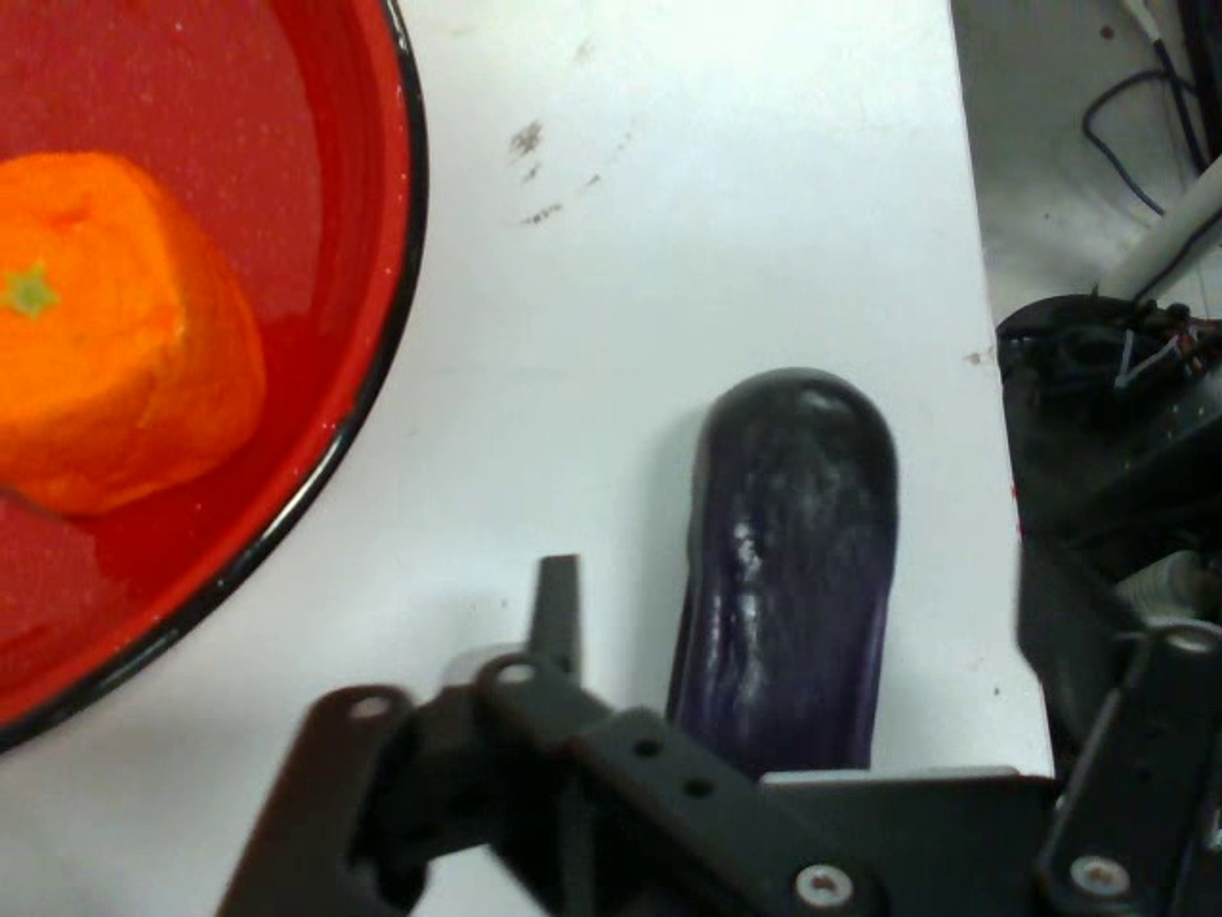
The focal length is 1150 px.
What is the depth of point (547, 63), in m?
0.28
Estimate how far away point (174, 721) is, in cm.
22.5
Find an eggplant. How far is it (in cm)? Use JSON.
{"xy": [793, 554], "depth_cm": 21.6}
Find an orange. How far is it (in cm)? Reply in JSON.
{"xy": [115, 335], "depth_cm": 19.8}
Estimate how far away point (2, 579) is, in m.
0.23
